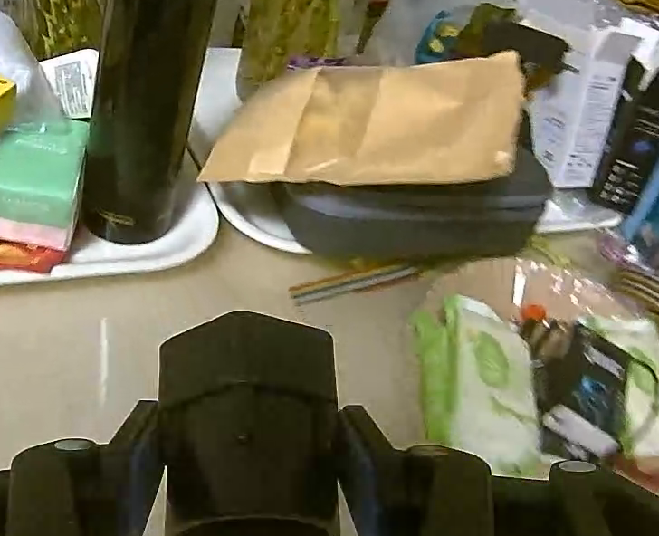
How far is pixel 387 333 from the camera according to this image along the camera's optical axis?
45.0 cm

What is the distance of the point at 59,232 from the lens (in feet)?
1.281

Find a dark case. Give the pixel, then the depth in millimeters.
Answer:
[414,210], 437 millimeters

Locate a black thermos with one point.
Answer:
(152, 56)

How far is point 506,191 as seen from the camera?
46.3cm

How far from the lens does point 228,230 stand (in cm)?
48.2

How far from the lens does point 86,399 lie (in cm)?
34.5

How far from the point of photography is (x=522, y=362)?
1.273 ft

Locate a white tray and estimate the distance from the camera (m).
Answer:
(161,246), 0.434 m

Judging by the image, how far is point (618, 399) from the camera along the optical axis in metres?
0.391

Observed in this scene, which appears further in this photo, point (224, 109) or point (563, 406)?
point (224, 109)

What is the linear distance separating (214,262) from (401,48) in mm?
295

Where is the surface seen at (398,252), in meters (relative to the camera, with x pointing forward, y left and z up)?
(0.458, -0.047, 0.011)

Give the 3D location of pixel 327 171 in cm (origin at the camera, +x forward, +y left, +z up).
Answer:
(40.5, 0.1, 5.8)

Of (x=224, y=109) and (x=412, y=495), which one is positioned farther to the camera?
(x=224, y=109)

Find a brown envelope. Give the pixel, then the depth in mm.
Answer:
[377,119], 426 mm

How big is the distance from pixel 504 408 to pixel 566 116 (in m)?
0.343

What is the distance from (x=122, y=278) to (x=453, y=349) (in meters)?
0.210

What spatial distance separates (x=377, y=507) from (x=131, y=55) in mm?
328

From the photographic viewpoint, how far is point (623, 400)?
393 mm

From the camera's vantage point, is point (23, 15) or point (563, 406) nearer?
point (563, 406)
